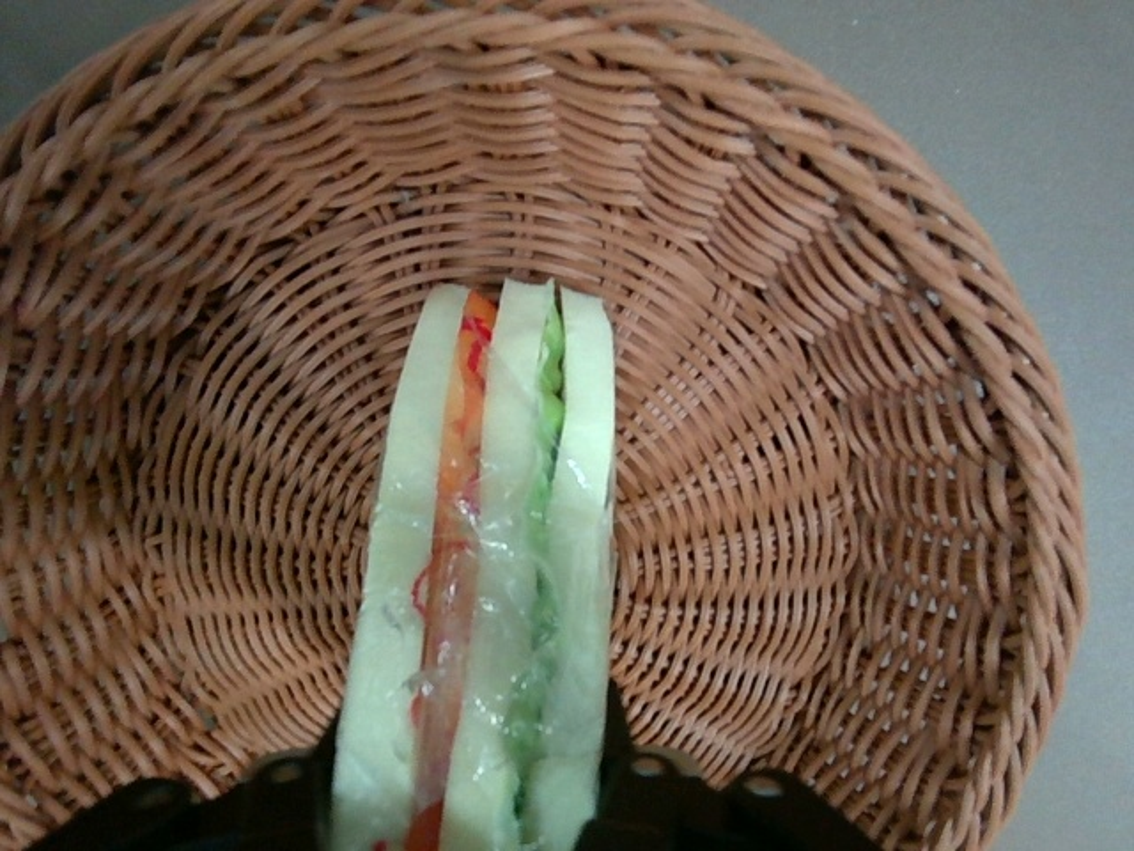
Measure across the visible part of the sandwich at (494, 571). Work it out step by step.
Physical size ≈ 4.9 cm
Opposite edges: (367, 558), (612, 583)
Apparent size = sqrt((612 - 367)^2 + (583 - 558)^2) = 246 px
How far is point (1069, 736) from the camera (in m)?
0.233
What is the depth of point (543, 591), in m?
0.135
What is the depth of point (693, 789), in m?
0.104
